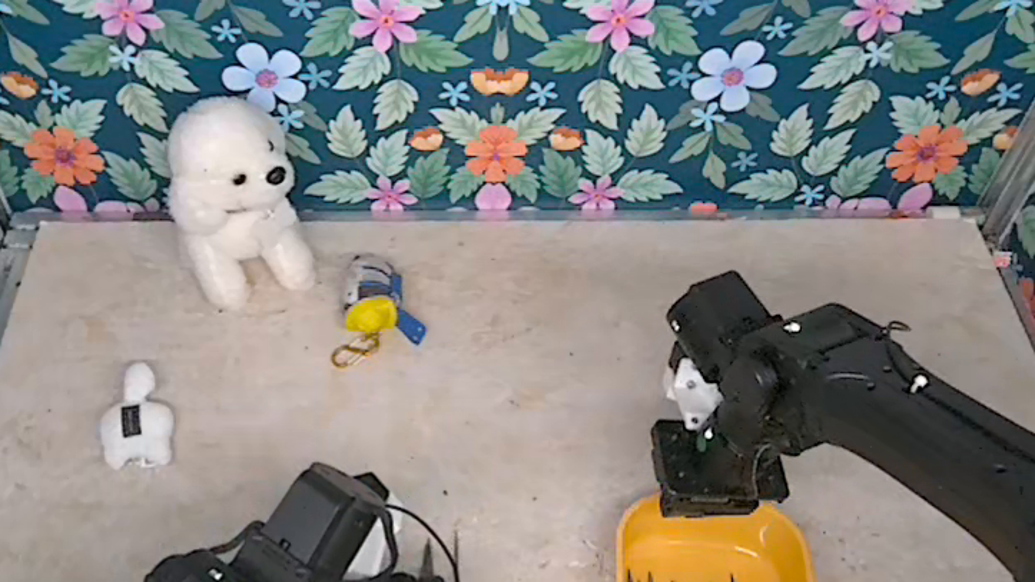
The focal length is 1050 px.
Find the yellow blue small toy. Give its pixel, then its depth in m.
(370, 296), 1.096 m
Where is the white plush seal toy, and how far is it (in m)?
(231, 173), 1.031 m
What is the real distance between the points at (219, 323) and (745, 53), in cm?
63.1
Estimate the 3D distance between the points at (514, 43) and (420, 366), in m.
0.351
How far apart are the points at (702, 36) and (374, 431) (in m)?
0.530
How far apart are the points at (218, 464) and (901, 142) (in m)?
0.833
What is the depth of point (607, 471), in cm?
102.1
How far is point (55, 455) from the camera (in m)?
1.033
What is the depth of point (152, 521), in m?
0.986
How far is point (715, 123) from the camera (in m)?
1.174
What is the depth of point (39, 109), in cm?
115.2
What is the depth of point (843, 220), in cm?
126.0
